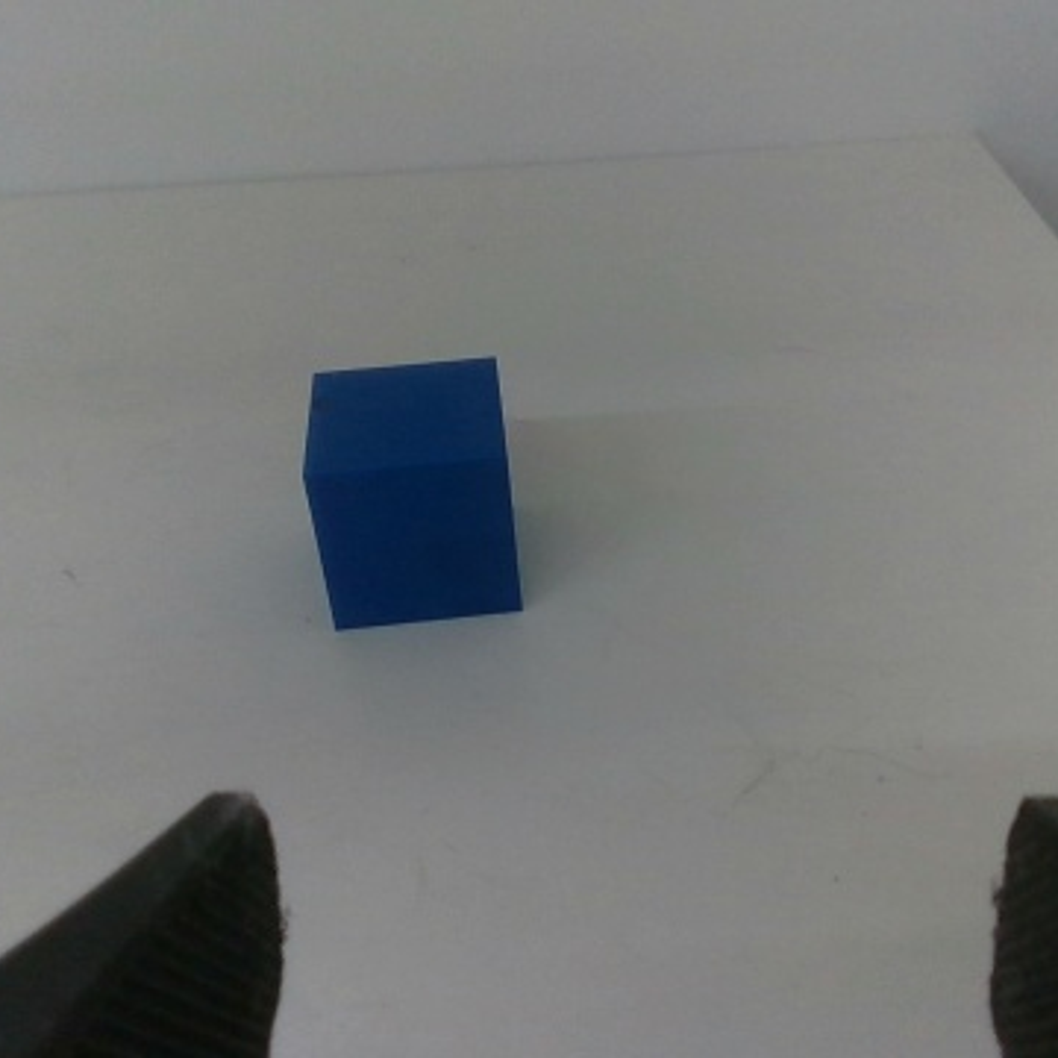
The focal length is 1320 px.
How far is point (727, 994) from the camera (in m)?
0.261
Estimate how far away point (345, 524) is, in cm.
33.3
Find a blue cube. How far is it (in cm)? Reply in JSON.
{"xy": [412, 489], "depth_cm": 32.9}
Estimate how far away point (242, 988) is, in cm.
10.6
